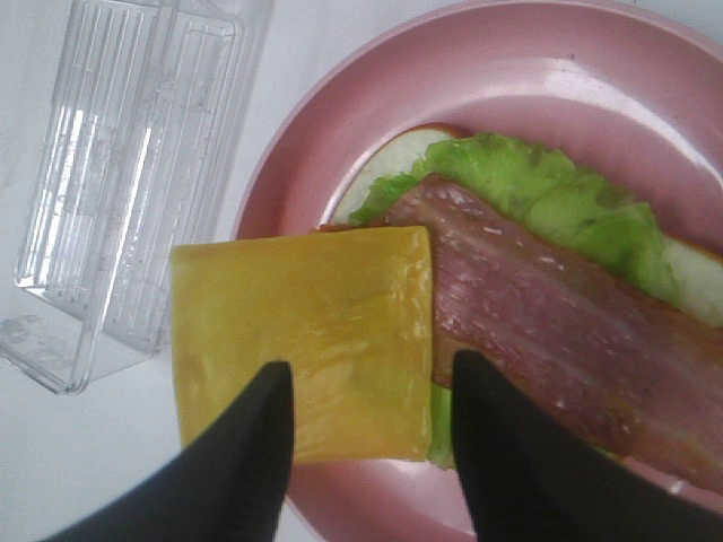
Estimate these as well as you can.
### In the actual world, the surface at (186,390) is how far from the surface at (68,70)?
0.222 meters.

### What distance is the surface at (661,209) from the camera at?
0.188 meters.

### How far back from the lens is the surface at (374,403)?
0.185 meters.

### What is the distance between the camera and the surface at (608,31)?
0.178 meters.

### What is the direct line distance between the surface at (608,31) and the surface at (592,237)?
0.065 meters.

